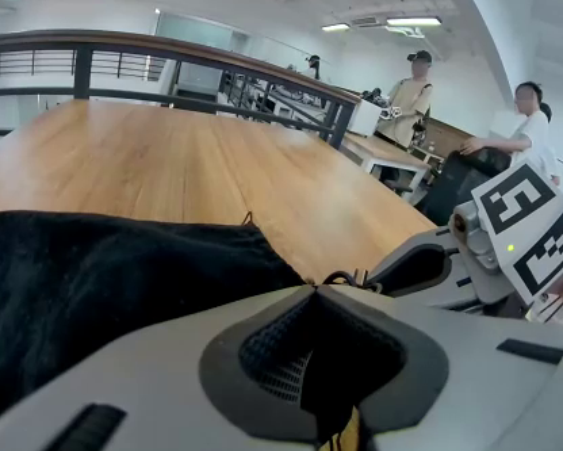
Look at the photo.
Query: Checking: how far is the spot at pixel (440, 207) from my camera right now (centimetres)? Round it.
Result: 102 centimetres.
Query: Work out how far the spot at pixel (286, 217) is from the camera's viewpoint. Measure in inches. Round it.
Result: 13 inches.
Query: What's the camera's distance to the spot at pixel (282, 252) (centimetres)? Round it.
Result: 26 centimetres.
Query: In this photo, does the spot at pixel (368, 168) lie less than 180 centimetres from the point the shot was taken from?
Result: Yes.
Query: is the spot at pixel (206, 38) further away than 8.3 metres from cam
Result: No.
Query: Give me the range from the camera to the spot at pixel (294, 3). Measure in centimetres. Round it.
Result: 347 centimetres.
